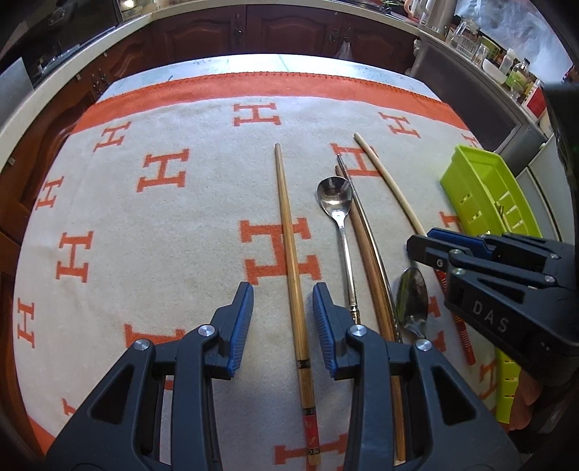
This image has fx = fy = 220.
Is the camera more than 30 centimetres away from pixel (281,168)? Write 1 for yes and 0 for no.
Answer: 0
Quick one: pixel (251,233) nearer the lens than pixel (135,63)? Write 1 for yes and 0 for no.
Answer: 1
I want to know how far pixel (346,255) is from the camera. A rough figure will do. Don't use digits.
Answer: Fourteen centimetres
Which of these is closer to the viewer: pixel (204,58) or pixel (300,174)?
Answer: Pixel (300,174)
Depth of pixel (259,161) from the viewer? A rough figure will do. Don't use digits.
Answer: Eighteen centimetres
